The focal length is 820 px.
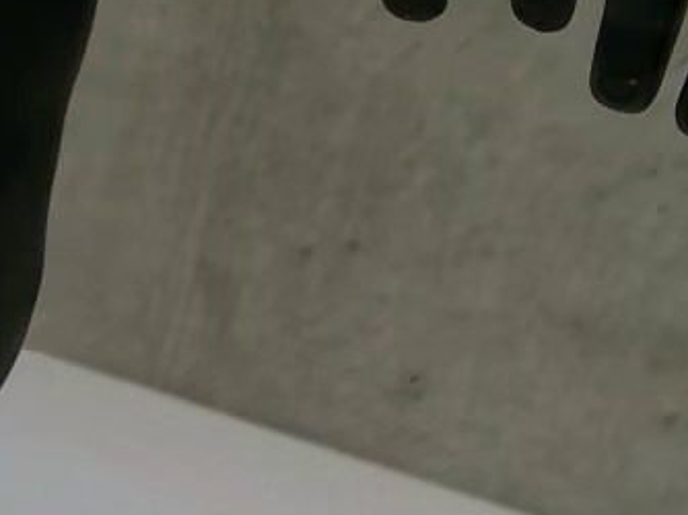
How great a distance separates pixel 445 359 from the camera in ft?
2.13

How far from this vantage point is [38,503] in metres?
0.49

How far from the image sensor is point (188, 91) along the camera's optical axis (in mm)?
686

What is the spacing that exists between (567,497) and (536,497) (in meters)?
0.02

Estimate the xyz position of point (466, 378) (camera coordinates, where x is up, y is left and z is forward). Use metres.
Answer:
(-0.097, -0.099, 0.645)

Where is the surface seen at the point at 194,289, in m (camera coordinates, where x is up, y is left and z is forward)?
(-0.028, 0.126, 0.696)

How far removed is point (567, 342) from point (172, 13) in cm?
41.6

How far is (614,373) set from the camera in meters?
0.62

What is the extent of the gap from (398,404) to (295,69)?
284 mm

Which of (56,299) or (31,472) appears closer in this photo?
(31,472)

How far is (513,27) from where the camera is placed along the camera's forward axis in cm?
62.0

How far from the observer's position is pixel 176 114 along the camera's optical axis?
27.15 inches

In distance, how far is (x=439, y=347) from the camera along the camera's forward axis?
0.65 m

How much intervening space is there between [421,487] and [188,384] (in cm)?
21.9

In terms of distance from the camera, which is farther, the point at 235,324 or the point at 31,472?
the point at 235,324

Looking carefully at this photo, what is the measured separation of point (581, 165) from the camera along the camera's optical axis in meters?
0.61

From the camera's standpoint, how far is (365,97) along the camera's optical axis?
0.65 meters

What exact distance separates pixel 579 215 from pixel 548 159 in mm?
49

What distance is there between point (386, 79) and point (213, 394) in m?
0.30

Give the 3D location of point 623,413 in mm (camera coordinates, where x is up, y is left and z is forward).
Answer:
(-122, -218, 618)
